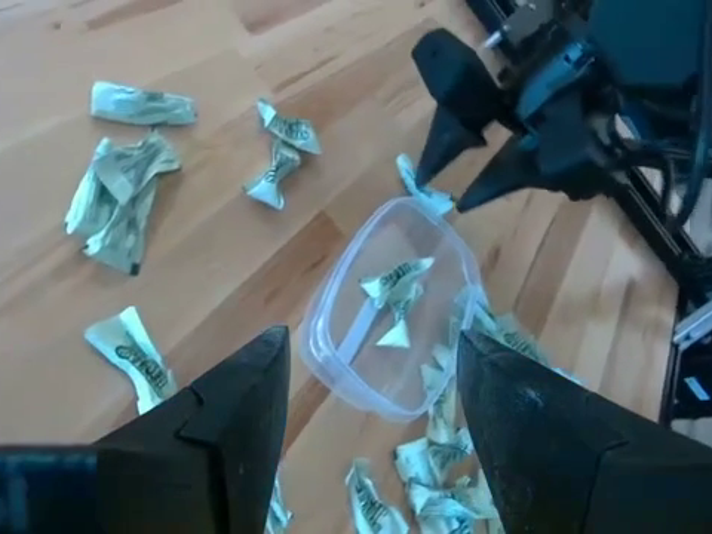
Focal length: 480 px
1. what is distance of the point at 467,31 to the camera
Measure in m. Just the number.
0.578
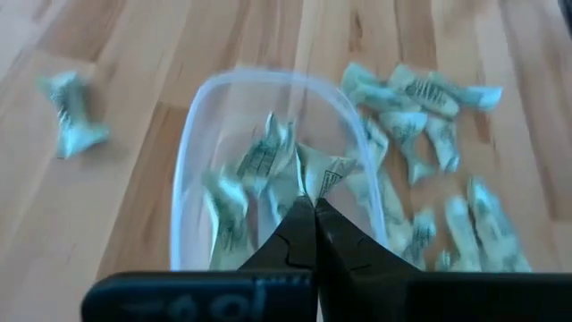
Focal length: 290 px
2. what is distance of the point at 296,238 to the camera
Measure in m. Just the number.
0.074
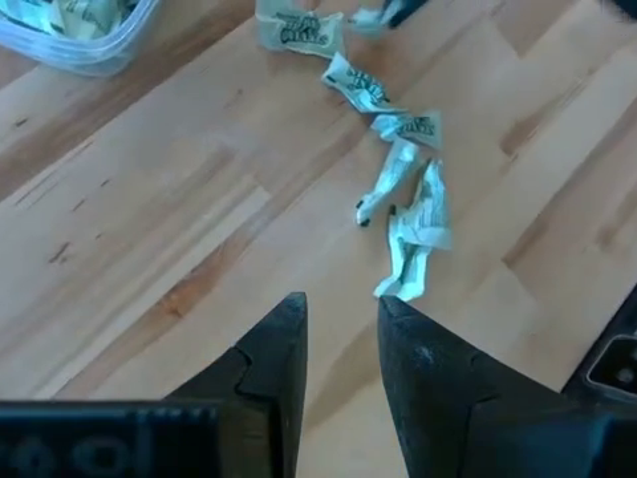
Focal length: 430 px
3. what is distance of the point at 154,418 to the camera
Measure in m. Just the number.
0.035
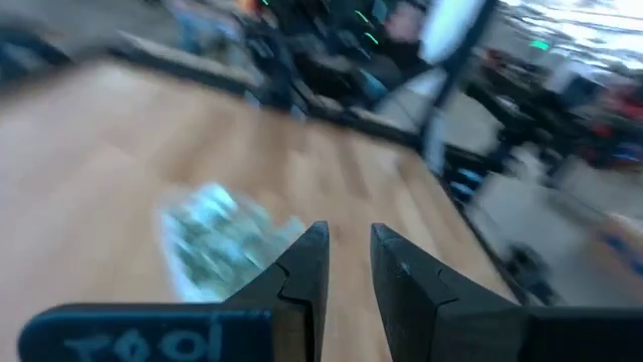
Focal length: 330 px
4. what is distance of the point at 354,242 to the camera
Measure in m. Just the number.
0.432
